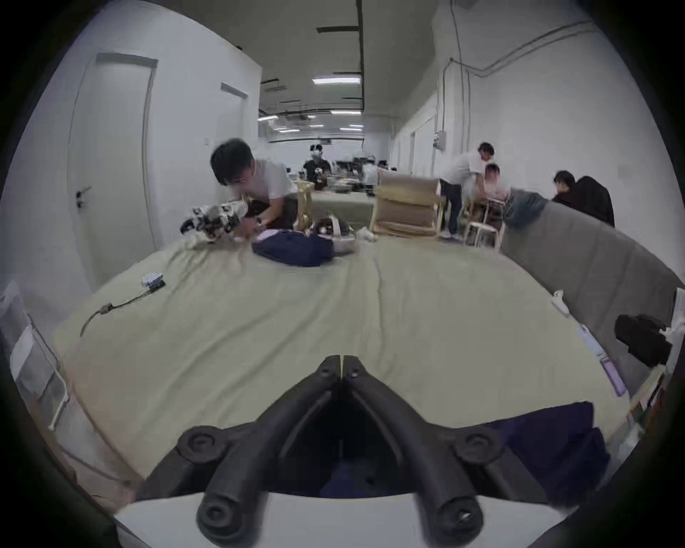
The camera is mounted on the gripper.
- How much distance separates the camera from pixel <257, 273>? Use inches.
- Around 24.5 in.
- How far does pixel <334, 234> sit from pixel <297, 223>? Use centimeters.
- I get 59.5 cm.
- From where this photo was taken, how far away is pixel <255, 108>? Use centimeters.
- The depth is 260.5 cm.
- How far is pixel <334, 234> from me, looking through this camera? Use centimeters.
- 76.0 cm, roughly.
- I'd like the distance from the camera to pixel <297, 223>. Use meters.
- Somewhere near 1.263 m.
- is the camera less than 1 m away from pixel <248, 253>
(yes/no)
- Yes.
